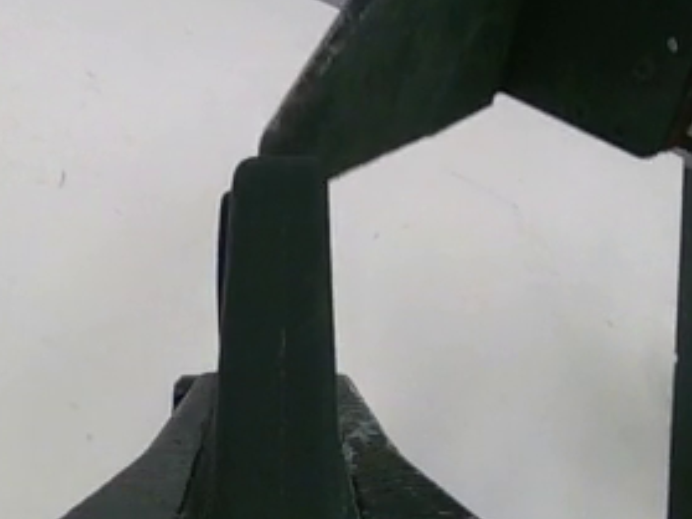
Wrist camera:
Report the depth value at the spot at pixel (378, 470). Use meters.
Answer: 0.104 meters
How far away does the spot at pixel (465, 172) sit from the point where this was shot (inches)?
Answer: 24.7 inches
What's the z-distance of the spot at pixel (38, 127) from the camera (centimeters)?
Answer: 53.2 centimeters
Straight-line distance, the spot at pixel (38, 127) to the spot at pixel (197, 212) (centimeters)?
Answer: 10.2 centimeters
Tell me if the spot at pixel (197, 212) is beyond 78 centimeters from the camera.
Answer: no
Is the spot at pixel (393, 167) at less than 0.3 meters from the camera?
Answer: no
